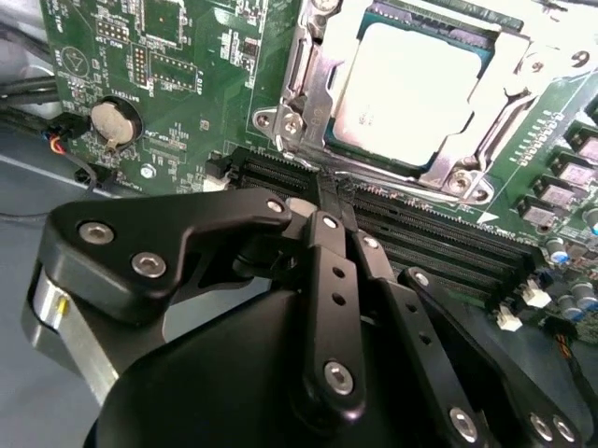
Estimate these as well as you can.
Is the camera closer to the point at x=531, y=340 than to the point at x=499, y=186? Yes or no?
no
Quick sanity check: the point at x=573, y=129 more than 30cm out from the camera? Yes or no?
no
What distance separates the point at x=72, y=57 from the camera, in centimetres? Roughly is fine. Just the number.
15
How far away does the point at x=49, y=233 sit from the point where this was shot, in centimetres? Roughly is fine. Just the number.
7
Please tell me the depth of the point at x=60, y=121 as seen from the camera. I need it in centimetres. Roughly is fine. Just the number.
17
